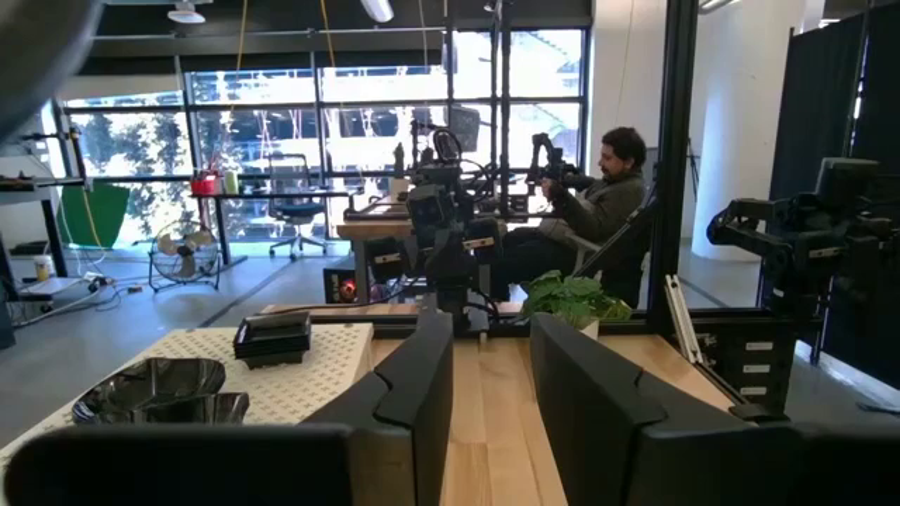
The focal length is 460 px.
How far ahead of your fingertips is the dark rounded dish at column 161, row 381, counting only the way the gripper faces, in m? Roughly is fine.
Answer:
0.19 meters or so.
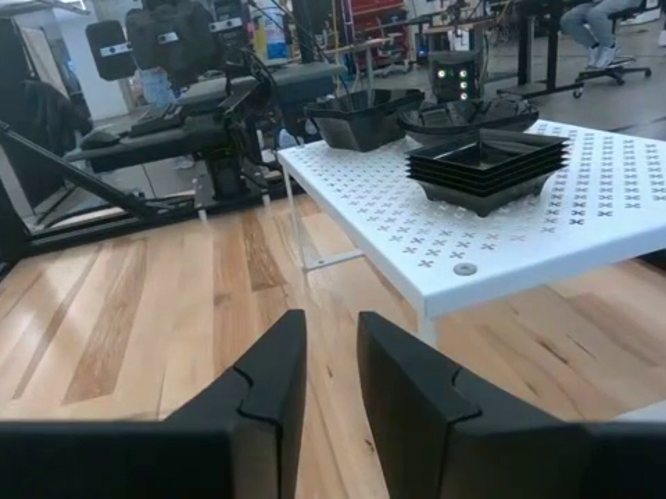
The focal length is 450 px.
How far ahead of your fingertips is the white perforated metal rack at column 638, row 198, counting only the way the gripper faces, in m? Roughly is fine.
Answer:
0.13 meters or so.
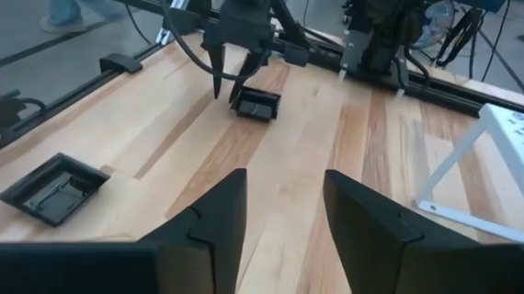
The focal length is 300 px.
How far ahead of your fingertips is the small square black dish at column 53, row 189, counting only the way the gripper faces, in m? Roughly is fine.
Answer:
0.14 meters or so.
